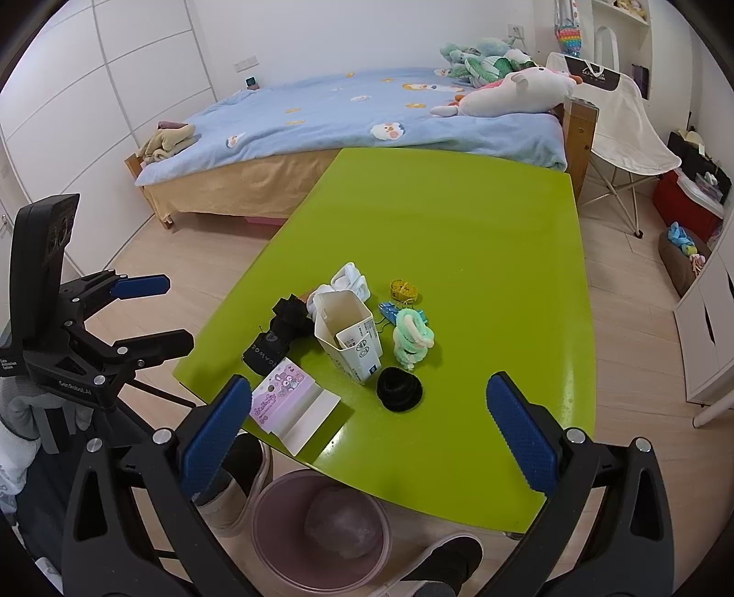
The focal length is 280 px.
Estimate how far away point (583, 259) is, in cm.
30.1
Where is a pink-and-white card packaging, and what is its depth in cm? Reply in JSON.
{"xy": [294, 402], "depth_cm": 22.4}
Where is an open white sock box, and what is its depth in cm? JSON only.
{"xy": [351, 335], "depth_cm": 21.1}
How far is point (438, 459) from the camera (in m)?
0.195
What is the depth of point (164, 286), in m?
0.213
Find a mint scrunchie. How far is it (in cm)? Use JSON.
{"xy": [413, 338], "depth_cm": 23.0}
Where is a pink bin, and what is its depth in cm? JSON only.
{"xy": [321, 528], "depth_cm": 41.5}
